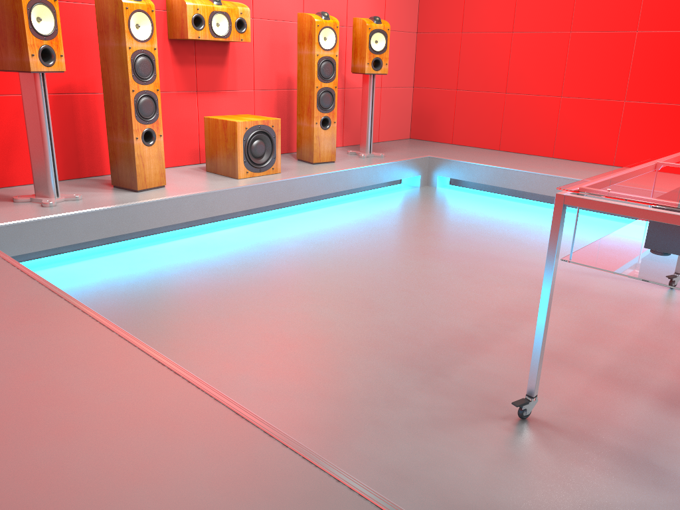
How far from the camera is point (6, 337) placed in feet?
5.23

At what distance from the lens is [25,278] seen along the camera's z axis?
2002 millimetres

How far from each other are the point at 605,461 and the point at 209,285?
175cm

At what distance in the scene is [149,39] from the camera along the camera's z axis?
3.15 metres

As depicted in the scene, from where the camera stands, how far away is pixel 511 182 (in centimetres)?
443

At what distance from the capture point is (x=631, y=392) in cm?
189

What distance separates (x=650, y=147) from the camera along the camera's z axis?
4.46 metres

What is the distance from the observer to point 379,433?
1645 mm

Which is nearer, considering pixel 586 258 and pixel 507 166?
pixel 586 258

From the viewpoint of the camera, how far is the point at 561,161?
4.85 m

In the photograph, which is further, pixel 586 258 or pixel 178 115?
pixel 178 115

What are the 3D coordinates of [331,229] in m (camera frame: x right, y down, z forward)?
(-0.05, -0.16, 3.61)

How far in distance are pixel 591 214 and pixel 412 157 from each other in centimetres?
144

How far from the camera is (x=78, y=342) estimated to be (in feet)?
5.17

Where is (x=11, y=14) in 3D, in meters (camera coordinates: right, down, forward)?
(-1.49, -1.09, 2.68)

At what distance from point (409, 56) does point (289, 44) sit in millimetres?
1540

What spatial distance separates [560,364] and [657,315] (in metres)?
0.74

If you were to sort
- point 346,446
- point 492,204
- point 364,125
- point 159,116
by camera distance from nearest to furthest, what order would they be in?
point 346,446, point 159,116, point 492,204, point 364,125

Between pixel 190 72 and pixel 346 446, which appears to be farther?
pixel 190 72

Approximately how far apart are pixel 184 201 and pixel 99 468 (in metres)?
2.31

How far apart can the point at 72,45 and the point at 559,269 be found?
298 cm

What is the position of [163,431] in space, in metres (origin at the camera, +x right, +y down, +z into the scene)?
(-0.36, 0.36, 1.21)

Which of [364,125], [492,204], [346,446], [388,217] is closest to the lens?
[346,446]
